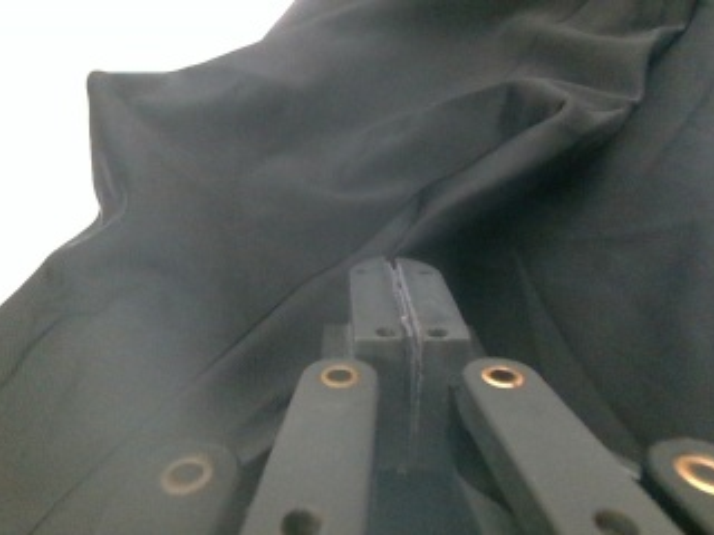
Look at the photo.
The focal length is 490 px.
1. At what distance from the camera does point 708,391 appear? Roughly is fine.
11 cm
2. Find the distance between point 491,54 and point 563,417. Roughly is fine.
18 cm
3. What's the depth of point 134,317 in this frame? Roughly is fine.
17 cm
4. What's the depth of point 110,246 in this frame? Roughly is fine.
18 cm
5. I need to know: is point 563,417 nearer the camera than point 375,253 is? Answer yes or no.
Yes
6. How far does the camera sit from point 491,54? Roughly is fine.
21 cm
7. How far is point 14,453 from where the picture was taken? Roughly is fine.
15 cm
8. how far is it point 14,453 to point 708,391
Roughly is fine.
19 cm
